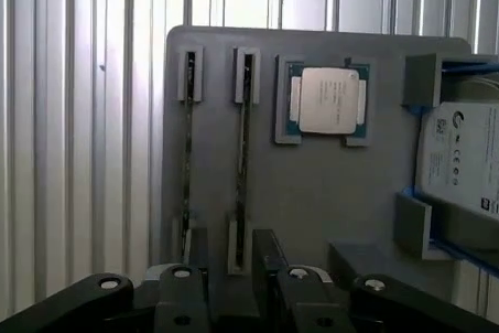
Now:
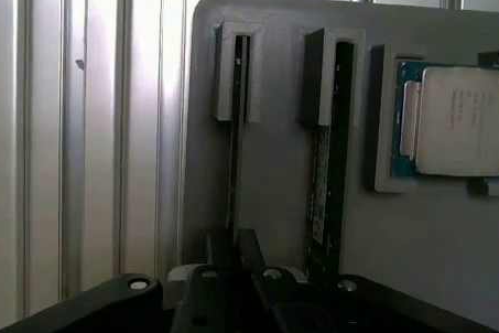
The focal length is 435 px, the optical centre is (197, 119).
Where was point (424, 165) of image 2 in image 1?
[303, 127]
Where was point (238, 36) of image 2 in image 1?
[189, 52]
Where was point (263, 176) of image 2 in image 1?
[211, 135]
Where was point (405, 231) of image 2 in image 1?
[300, 169]
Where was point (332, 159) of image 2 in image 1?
[246, 122]
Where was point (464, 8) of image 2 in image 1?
[337, 31]
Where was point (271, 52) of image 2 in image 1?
[214, 60]
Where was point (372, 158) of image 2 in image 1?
[276, 123]
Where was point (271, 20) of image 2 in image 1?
[214, 41]
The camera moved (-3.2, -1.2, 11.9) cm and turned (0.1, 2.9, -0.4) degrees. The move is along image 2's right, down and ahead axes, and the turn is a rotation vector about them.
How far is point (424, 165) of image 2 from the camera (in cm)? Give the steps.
Match in image 1: (303, 127)
Lens distortion: small
With the camera's turn undone = (303, 127) rotated by (-0.1, -2.9, 0.4) degrees = (280, 128)
Parallax in x = 280 - 424 = -144 px
Pixels from centre = 280 - 197 = 83 px
Depth = (focal length * move right - pixels from centre * move ahead) / parallax = (435 * (-3.2) - 83 * 11.9) / (-144) = (-1392 - 987.7) / (-144) = -2379.7 / (-144) = 16.5 cm
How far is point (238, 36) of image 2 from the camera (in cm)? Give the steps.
Match in image 1: (189, 52)
Lens distortion: small
With the camera's turn undone = (189, 52) rotated by (-0.1, -2.9, 0.4) degrees = (167, 53)
Parallax in x = 167 - 238 = -71 px
Pixels from centre = 167 - 197 = -30 px
Depth = (focal length * move right - pixels from centre * move ahead) / parallax = (435 * (-3.2) - (-30) * 11.9) / (-71) = (-1392 - (-357)) / (-71) = -1035 / (-71) = 14.6 cm
